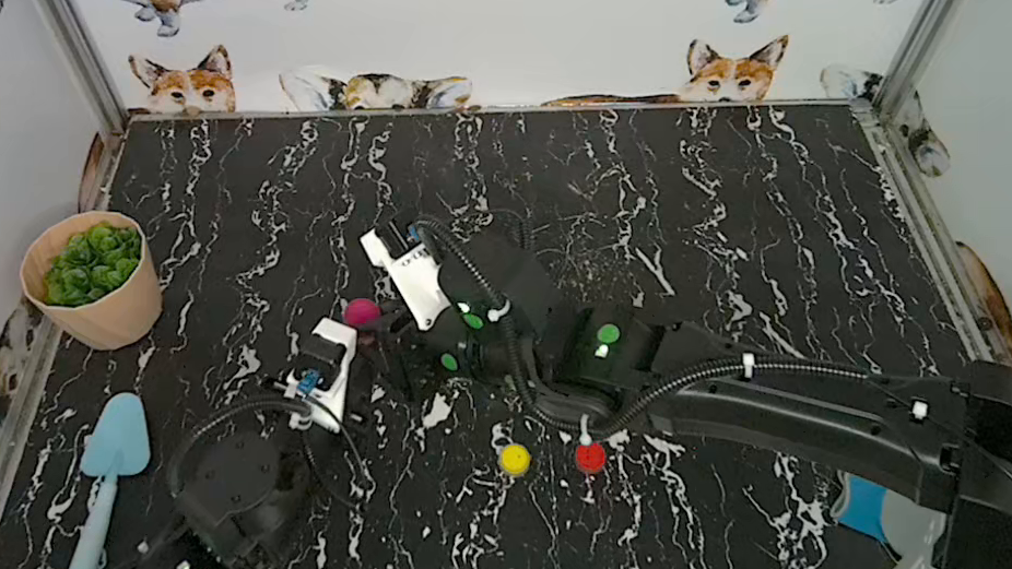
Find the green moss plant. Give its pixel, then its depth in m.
(96, 259), 0.927 m
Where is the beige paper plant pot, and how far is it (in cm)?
(108, 320), 90.5 cm
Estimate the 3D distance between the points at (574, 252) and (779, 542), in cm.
40.9
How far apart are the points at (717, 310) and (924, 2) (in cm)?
53.9
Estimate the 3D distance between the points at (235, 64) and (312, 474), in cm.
76.5
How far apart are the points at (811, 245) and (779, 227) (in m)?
0.04
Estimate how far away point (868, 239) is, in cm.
109.3
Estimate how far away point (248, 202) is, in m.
1.14
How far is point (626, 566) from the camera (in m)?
0.83
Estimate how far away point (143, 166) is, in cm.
119.0
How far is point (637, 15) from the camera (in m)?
1.17
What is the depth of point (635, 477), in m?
0.89
